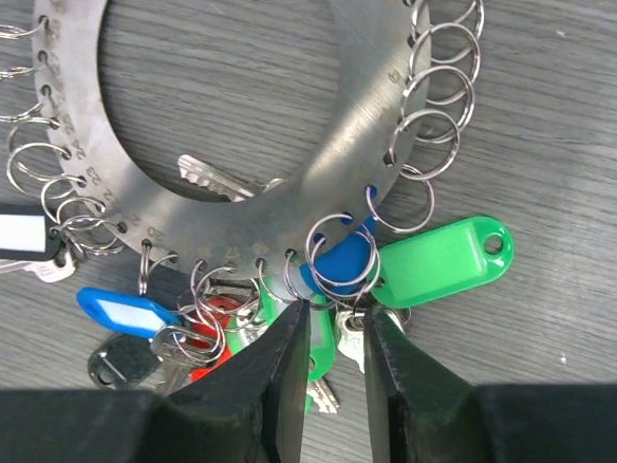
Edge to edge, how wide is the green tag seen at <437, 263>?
2.1 cm
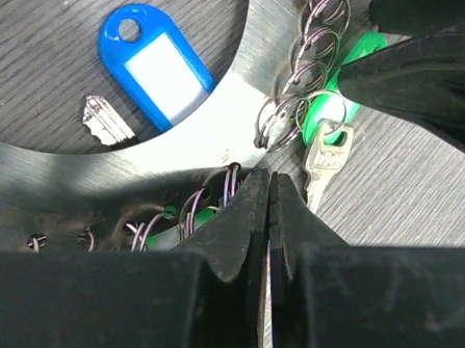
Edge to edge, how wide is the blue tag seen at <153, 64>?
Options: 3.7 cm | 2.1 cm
2.1 cm
